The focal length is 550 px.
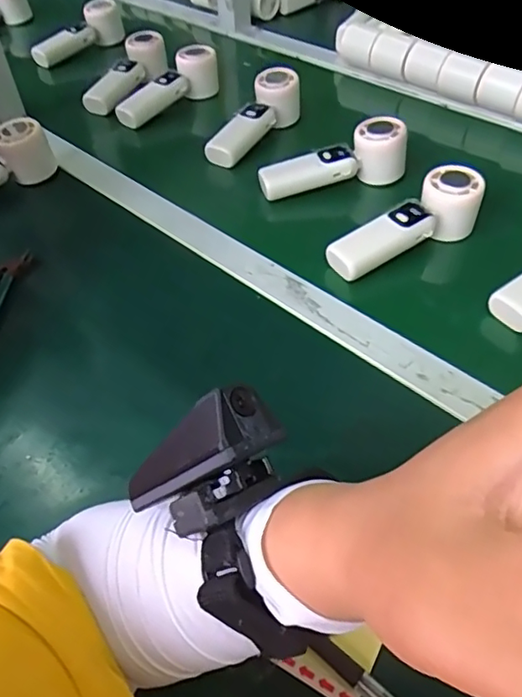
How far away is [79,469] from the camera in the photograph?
0.41m

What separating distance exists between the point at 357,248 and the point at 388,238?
0.03m

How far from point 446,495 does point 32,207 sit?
25.10 inches

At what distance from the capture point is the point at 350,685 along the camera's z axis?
29.8 centimetres

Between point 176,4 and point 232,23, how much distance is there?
22.6 centimetres

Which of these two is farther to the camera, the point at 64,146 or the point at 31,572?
the point at 64,146

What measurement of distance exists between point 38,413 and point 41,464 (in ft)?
0.18

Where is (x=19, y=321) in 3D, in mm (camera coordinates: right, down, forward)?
(-217, -25, 497)

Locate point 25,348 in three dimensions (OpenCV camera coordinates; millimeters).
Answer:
(-206, 0, 483)

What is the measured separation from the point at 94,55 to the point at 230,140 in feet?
1.52

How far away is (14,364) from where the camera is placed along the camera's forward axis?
0.48 m

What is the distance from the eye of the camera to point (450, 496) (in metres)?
0.13

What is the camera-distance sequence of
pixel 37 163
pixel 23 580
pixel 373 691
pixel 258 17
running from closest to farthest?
pixel 23 580 < pixel 373 691 < pixel 37 163 < pixel 258 17

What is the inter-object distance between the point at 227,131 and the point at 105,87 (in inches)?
8.54

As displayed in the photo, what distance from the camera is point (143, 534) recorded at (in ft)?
0.81

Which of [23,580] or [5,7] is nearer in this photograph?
[23,580]

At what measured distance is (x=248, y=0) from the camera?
36.26 inches

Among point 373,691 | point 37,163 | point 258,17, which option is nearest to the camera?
point 373,691

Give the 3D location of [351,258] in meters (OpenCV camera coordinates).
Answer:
(0.083, -0.083, 0.509)

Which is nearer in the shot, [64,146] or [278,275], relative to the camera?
[278,275]

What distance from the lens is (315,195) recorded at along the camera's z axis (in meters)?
0.63

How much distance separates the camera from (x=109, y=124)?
30.17 inches

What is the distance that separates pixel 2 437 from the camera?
16.65 inches
